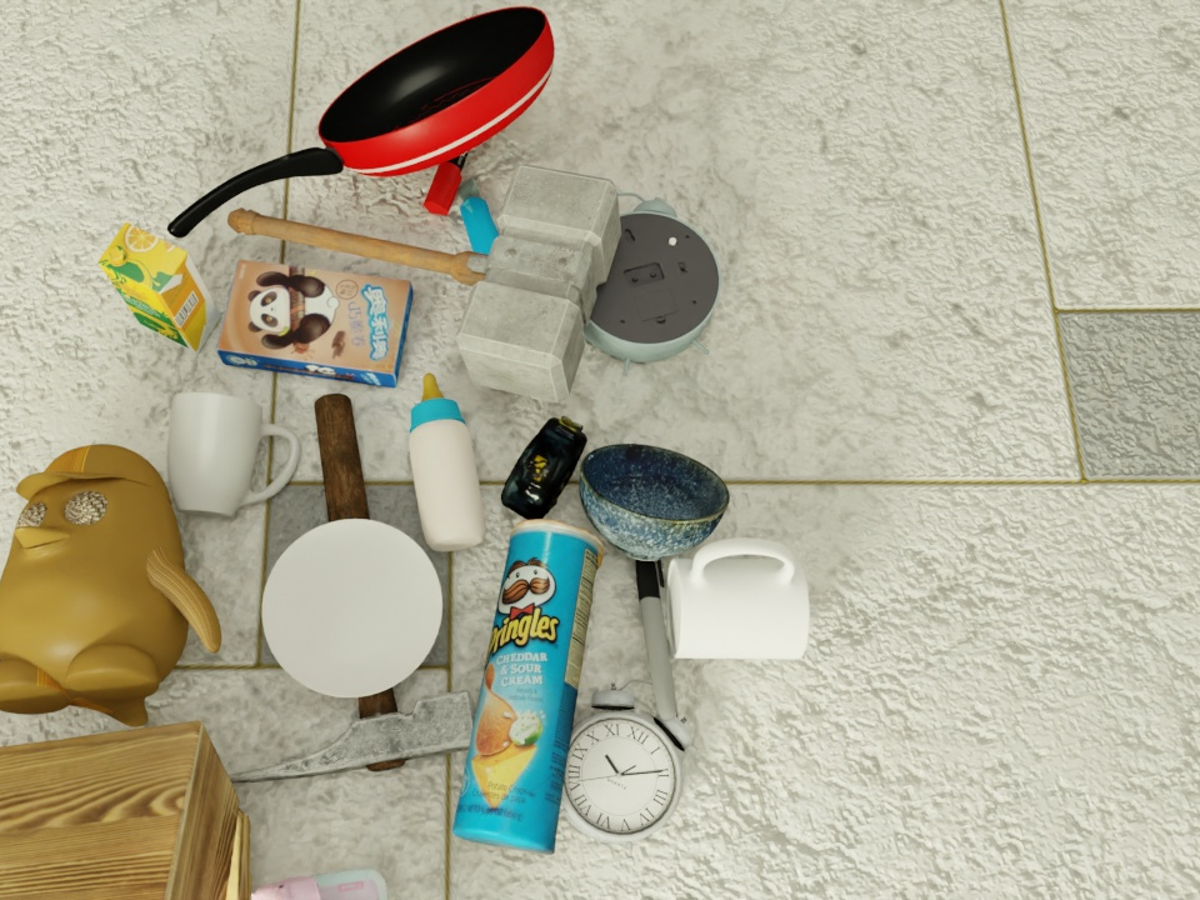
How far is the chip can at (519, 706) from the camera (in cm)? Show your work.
Edge pixels: (554, 520), (500, 846)
Physical size across the line of sight ≈ 23.8 cm
Size in pixels = sqrt((554 - 500)^2 + (846 - 520)^2) = 330 px
Focal length ≈ 1150 px
Depth = focal length * physical size / size in pixels = 1150 * 23.8 / 330 = 82.9 cm
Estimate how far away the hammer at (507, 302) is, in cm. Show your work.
Edge pixels: (228, 215), (587, 322)
Physical size across the line of sight ≈ 30.2 cm
Size in pixels = sqrt((587 - 228)^2 + (322 - 215)^2) = 375 px
Depth = focal length * physical size / size in pixels = 1150 * 30.2 / 375 = 92.6 cm
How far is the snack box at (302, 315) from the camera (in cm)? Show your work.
Edge pixels: (225, 311), (406, 336)
Physical size across the line of sight ≈ 15.2 cm
Size in pixels = sqrt((406 - 225)^2 + (336 - 311)^2) = 183 px
Depth = focal length * physical size / size in pixels = 1150 * 15.2 / 183 = 95.5 cm
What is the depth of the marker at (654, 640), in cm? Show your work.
Edge pixels: (646, 561), (667, 720)
Physical size across the line of sight ≈ 12.1 cm
Size in pixels = sqrt((667 - 646)^2 + (720 - 561)^2) = 160 px
Depth = focal length * physical size / size in pixels = 1150 * 12.1 / 160 = 87.0 cm
